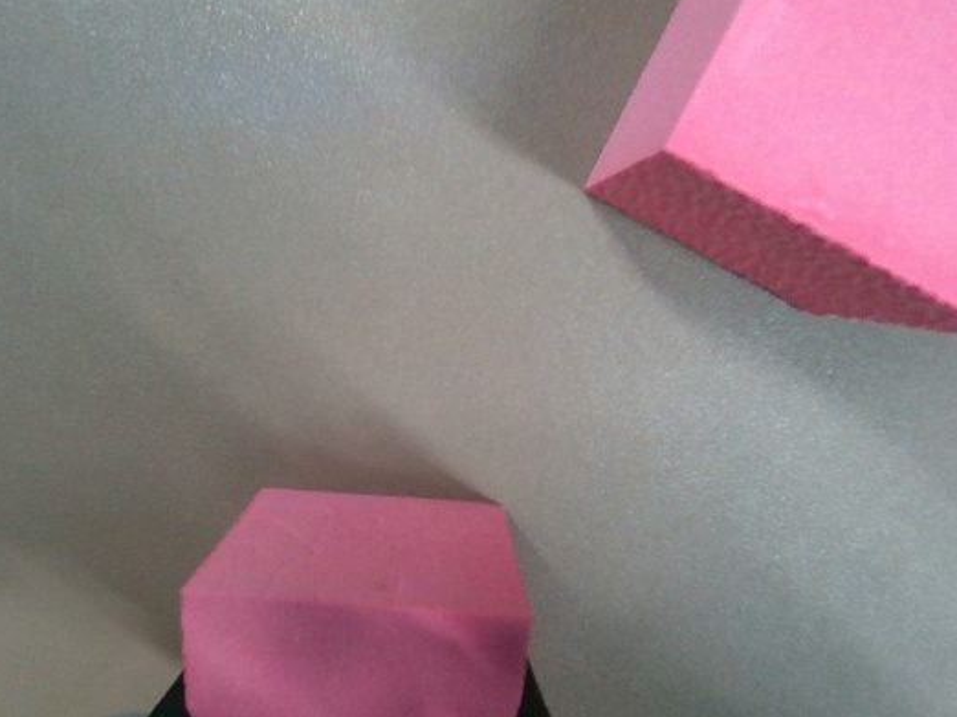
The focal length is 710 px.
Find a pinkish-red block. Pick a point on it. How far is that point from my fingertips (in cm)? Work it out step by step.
Where the fingertips would meet: at (362, 702), depth ≈ 16.4 cm
Pinkish-red block: at (358, 626), depth ≈ 11.8 cm
Ahead = object depth - fingertip depth = 11.8 - 16.4 = -4.6 cm
Right of the fingertips ≈ 0.2 cm
Down from the fingertips ≈ -3.0 cm
Distance = sqrt(ahead^2 + right^2 + down^2) = sqrt((-4.6)^2 + 0.2^2 + (-3.0)^2) = 5.5 cm
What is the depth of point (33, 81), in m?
0.155
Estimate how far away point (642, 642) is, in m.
0.181
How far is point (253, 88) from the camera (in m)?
0.154
